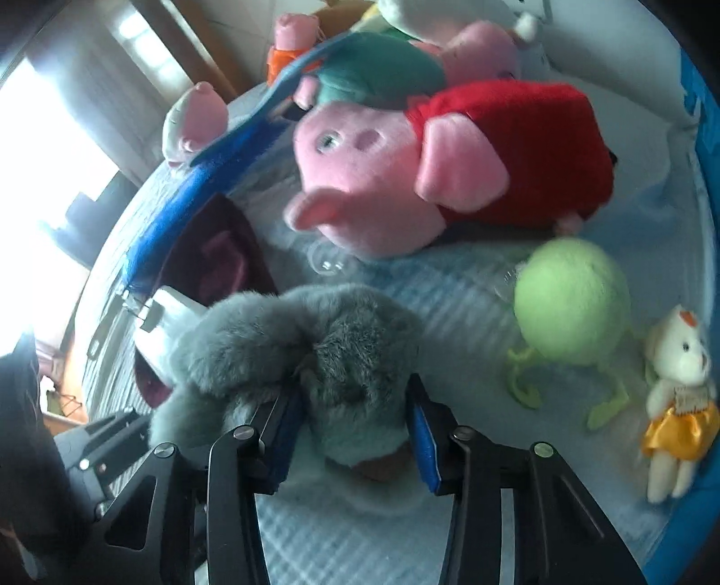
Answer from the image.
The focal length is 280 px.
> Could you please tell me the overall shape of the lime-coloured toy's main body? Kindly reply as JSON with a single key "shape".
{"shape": "round"}
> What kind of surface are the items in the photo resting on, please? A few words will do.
A pale, fabric-covered surface
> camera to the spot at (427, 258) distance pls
170mm from the camera.
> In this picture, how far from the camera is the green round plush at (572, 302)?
Around 92mm.
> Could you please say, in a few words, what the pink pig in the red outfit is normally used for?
Playing and cuddling
